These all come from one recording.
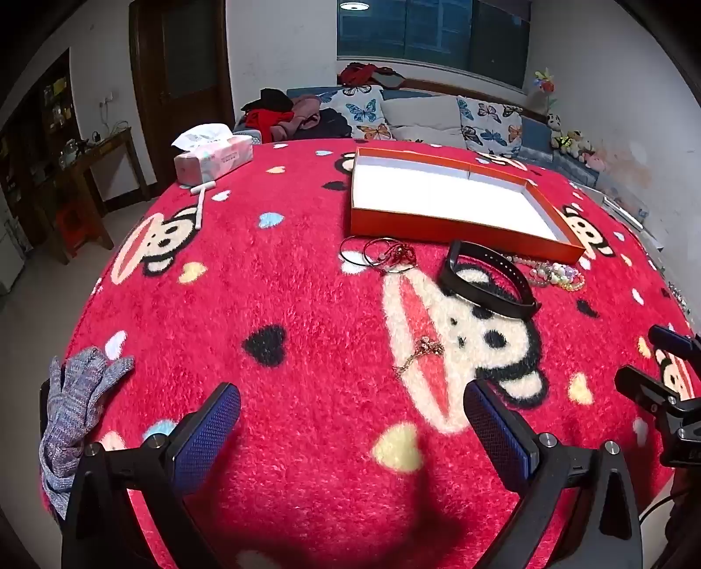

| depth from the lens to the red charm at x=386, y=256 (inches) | 9.5 |
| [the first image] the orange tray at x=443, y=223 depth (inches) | 9.5 |
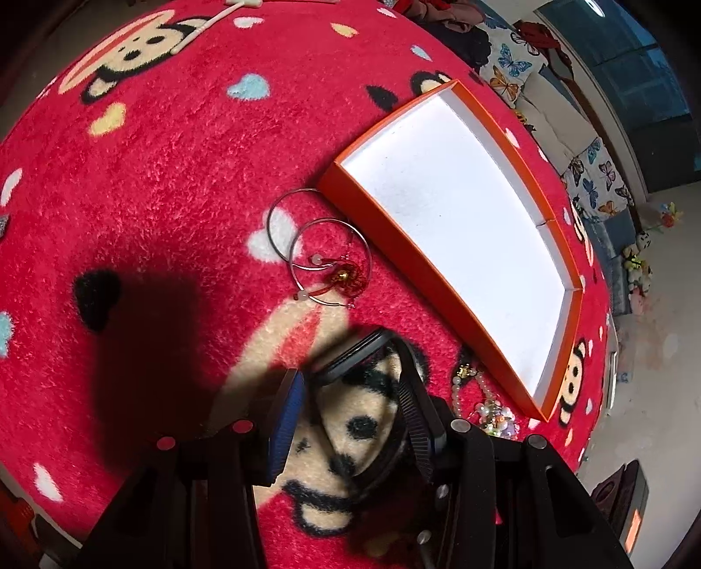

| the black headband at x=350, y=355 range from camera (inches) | 5.6 |
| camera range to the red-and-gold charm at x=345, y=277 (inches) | 5.4 |
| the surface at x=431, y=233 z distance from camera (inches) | 7.0 |
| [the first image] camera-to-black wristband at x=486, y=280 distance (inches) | 8.9 |
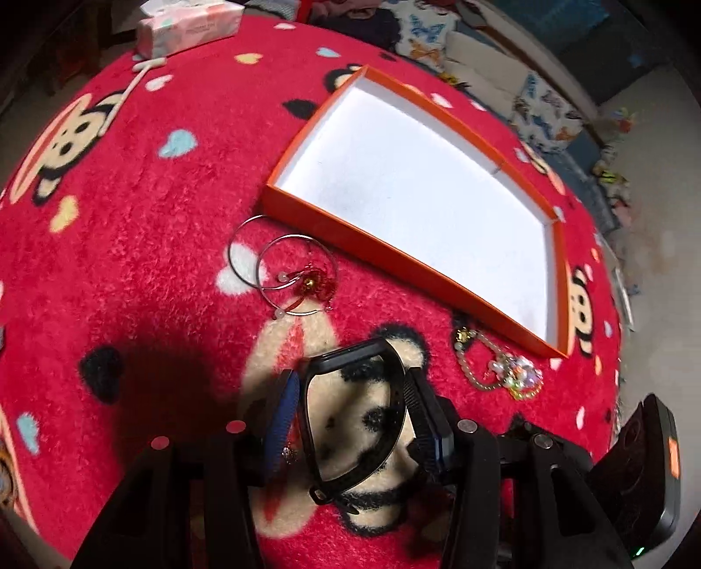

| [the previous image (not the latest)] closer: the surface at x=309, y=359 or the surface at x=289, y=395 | surface at x=289, y=395 |
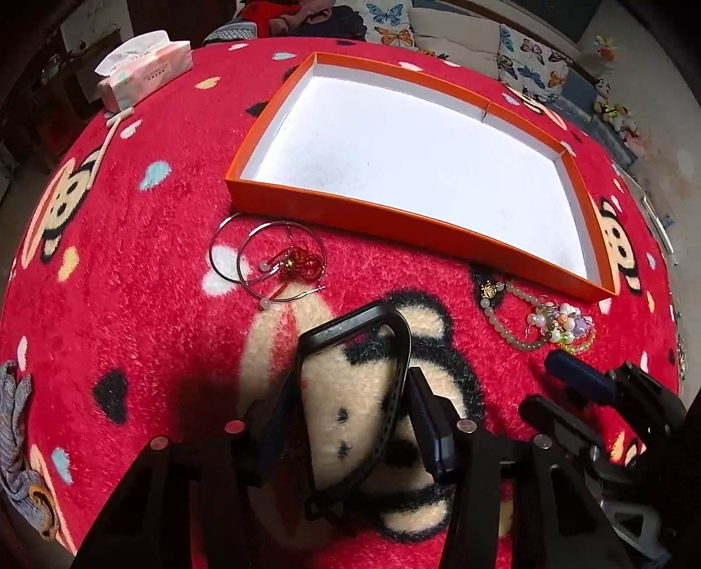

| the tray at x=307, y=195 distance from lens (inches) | 4.8 |
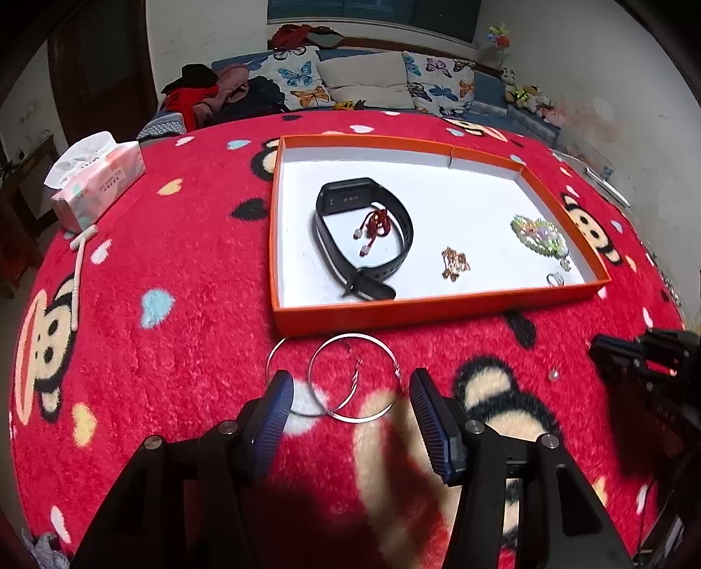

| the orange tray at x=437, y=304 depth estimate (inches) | 5.4 |
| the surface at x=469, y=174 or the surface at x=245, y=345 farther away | surface at x=469, y=174 |
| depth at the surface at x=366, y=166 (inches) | 9.6 |
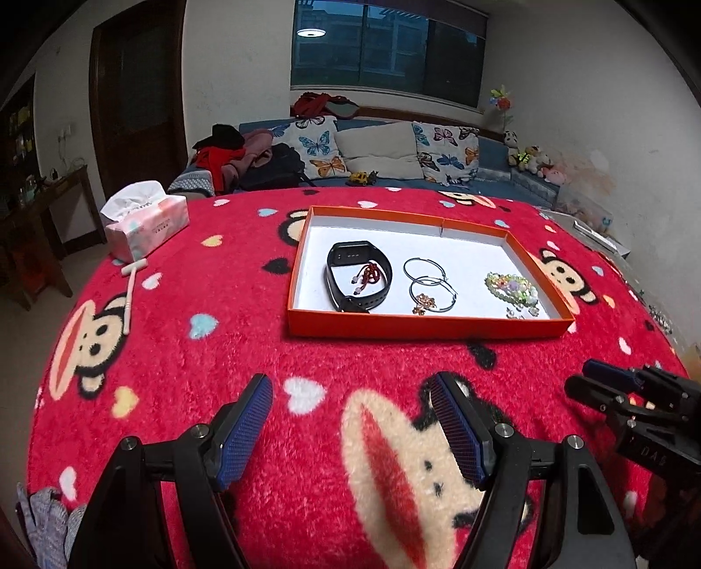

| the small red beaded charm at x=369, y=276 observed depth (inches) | 10.7 |
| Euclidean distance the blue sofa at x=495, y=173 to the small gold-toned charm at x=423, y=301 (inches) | 92.9 |
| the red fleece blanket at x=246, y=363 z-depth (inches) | 7.8 |
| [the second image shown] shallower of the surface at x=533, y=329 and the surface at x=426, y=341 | surface at x=426, y=341 |
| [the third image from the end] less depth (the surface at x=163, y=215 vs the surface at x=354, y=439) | surface at x=354, y=439 |
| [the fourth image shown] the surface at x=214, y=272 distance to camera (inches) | 5.4 |
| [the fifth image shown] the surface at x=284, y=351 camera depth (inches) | 5.6 |
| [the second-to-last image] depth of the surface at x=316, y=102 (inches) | 46.9 |
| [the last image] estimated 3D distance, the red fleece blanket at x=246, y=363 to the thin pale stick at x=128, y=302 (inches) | 7.1 |
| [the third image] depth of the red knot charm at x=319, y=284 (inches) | 5.7 |
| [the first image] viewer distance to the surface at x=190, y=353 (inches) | 6.9 |
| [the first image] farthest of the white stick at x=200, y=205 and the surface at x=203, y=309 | white stick at x=200, y=205 |
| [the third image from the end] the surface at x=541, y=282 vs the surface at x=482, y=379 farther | surface at x=541, y=282 |
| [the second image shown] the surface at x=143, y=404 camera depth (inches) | 3.9 |
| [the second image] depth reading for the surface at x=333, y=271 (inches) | 5.8 |
